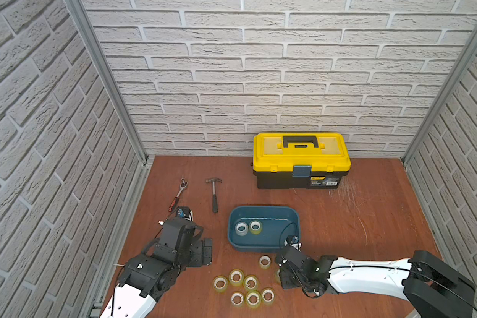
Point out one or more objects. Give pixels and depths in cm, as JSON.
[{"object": "yellow tape roll two", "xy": [219, 283], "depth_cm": 87.4}, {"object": "grey claw hammer", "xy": [214, 181], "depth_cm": 114.0}]
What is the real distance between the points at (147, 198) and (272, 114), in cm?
59.4
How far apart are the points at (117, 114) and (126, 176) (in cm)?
24.9
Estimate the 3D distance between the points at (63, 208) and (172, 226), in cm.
42.5
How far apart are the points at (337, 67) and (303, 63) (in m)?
0.116
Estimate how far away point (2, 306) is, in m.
0.591
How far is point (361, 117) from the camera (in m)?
1.113
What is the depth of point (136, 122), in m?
1.126
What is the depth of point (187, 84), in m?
1.004
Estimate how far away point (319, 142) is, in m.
1.042
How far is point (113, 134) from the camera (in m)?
1.026
